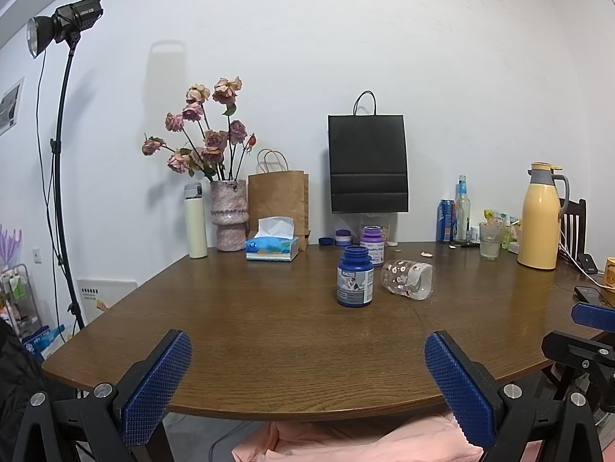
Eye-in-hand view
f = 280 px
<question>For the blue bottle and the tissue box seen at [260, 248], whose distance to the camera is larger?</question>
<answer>tissue box</answer>
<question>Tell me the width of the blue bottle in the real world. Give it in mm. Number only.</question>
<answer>61</answer>
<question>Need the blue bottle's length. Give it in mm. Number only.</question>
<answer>104</answer>
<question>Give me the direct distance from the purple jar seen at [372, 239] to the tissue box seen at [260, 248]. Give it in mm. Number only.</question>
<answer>308</answer>
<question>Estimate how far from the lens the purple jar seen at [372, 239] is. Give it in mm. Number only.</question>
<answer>689</answer>
